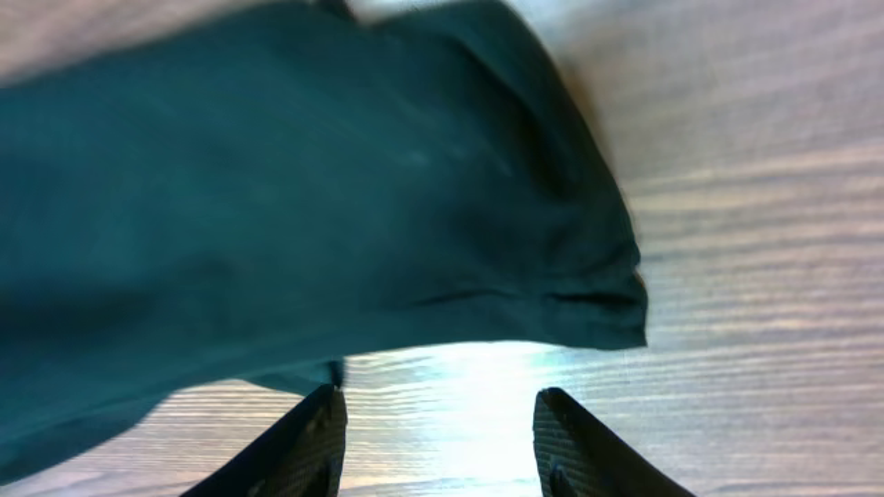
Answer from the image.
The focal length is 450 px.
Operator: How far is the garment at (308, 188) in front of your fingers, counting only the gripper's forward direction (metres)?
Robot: The garment at (308, 188): 0.107 metres.
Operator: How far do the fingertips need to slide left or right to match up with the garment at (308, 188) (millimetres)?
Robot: Should be 54 millimetres left.
